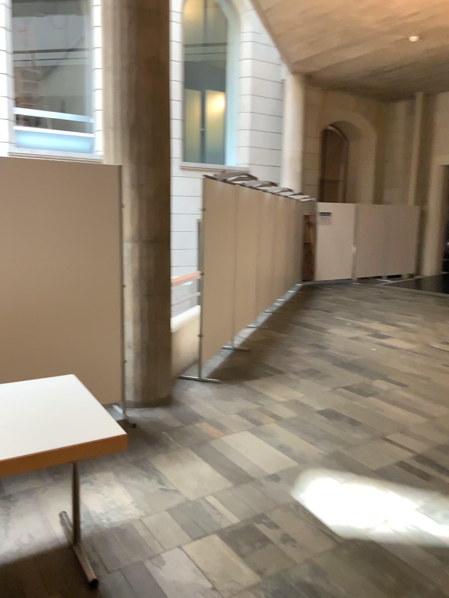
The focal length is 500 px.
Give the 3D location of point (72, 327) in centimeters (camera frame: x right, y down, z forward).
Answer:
(-110, 25, 361)

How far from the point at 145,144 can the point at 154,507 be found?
256 cm

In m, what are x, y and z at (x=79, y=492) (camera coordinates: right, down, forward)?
(-0.82, 1.14, 2.84)

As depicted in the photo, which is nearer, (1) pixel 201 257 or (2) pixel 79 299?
(2) pixel 79 299

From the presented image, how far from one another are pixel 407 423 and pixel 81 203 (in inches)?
117

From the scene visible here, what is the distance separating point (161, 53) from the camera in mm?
3779

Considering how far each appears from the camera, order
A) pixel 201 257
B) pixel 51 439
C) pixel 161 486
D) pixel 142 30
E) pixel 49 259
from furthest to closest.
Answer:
pixel 201 257 > pixel 142 30 > pixel 49 259 > pixel 161 486 > pixel 51 439

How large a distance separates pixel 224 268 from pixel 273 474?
93.1 inches

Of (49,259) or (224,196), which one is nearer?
(49,259)

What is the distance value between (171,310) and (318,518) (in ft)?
7.28

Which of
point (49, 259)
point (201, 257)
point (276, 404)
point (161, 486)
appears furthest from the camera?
point (201, 257)

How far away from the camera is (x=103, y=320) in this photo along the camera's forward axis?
3.74 metres

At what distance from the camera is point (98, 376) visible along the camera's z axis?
3777 millimetres

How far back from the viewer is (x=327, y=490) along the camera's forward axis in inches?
114

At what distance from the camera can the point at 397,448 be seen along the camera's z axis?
3463mm

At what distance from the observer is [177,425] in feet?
12.4

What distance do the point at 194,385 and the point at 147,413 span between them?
0.78 metres

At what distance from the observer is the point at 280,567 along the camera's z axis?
2250 millimetres

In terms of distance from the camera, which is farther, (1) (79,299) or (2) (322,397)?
(2) (322,397)

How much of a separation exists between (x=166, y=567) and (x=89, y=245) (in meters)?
2.20

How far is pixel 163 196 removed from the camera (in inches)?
155

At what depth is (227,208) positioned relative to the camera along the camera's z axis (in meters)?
4.88

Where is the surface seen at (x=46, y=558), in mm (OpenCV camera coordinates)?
(-806, 1214, 2270)
